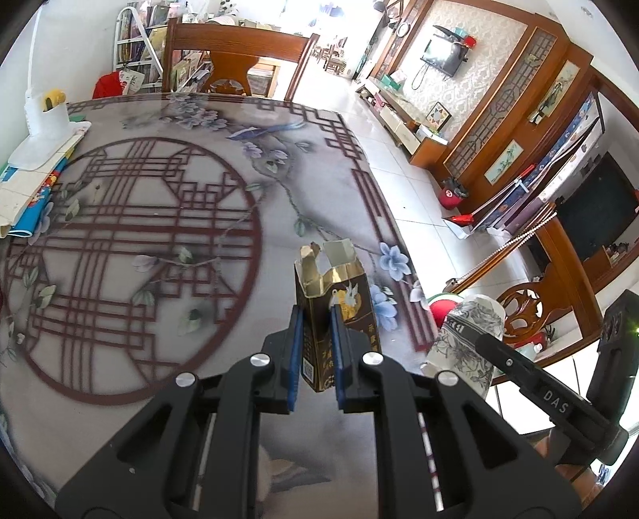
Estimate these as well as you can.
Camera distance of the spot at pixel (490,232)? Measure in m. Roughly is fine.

2.23

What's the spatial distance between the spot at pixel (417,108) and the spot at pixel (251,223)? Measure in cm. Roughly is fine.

326

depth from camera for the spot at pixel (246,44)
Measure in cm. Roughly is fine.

45

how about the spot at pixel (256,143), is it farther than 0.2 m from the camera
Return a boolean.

true

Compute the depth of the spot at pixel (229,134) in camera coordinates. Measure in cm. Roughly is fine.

41

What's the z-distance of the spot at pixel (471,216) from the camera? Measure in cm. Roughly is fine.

183

